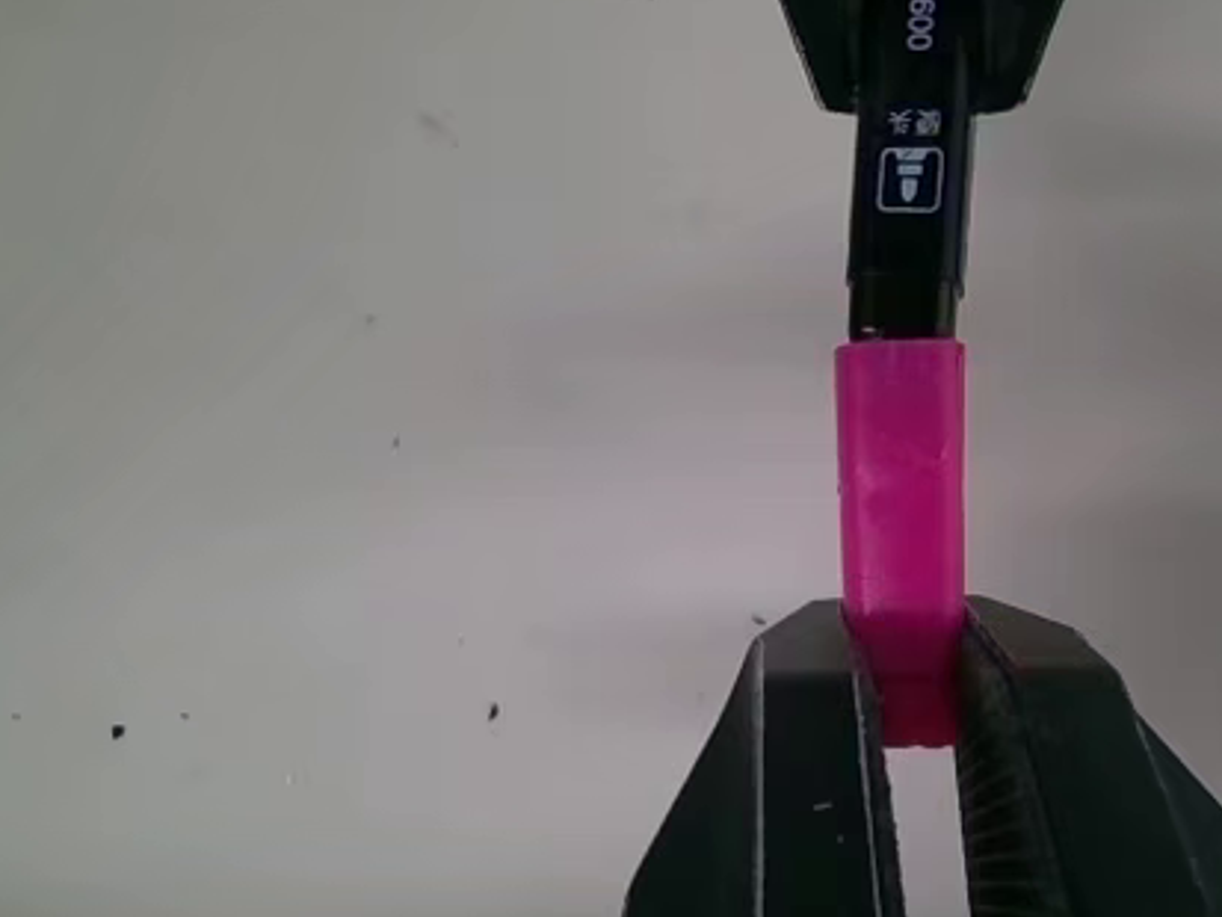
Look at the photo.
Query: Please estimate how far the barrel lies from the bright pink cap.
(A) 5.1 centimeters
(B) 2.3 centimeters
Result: (B)
